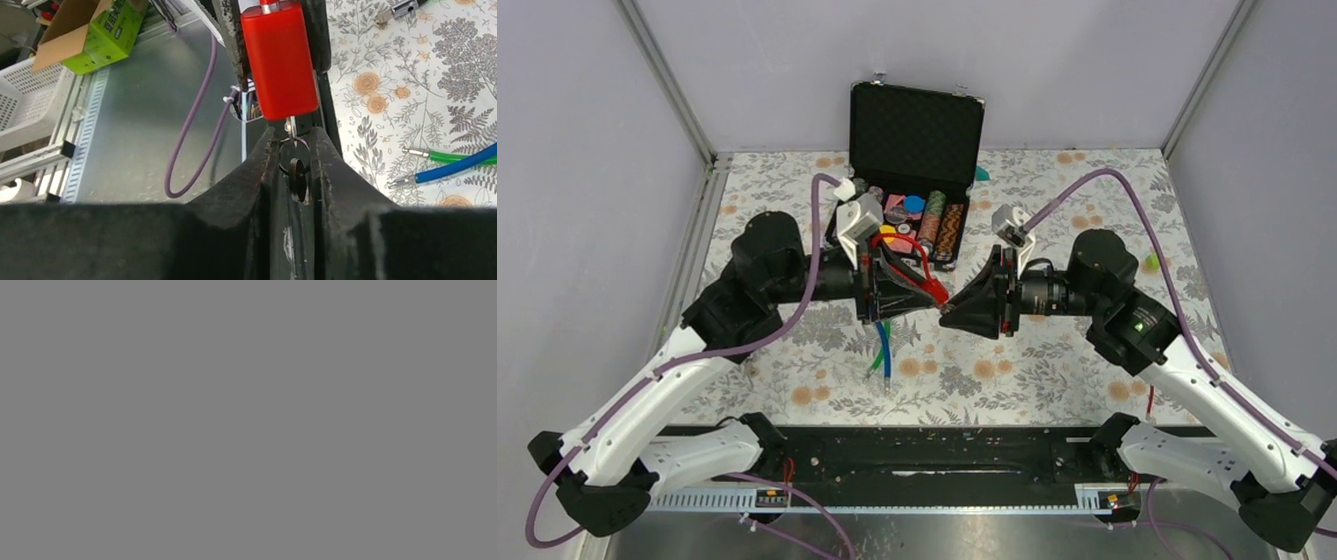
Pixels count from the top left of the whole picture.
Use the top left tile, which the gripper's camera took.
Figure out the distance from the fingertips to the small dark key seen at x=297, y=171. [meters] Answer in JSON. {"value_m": 0.034}
